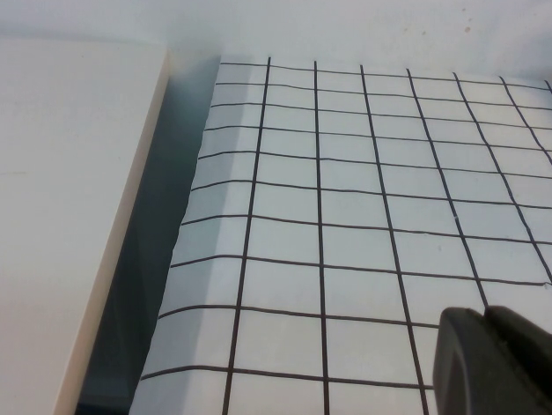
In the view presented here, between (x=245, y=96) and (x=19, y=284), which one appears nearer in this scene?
(x=19, y=284)

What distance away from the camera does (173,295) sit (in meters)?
0.358

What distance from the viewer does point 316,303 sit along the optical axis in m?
0.362

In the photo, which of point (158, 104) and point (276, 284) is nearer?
point (276, 284)

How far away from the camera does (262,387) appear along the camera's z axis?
1.017 ft

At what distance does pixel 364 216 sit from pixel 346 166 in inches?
2.63

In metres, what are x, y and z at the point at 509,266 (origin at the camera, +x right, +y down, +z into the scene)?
(0.177, 0.045, 0.410)

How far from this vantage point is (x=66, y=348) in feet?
0.994

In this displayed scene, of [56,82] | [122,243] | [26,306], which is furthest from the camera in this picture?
[56,82]

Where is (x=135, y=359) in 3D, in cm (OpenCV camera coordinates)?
(-22.2, 23.9, 84.8)

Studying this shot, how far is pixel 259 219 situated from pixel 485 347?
1.069ft

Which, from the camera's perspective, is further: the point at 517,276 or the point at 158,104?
the point at 158,104

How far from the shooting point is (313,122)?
53.4 centimetres

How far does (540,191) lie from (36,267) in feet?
1.371

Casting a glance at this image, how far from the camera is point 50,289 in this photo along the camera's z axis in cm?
33.3

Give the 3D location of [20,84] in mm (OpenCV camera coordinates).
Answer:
(-242, -117, 513)

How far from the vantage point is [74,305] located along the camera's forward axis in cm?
32.6

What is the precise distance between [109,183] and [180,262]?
0.089 meters

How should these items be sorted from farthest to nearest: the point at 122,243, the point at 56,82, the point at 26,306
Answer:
the point at 56,82, the point at 122,243, the point at 26,306

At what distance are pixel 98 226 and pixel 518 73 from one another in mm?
521

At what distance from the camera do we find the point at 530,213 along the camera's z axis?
461 mm

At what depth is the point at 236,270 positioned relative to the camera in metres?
0.373

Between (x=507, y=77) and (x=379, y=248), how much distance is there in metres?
0.363
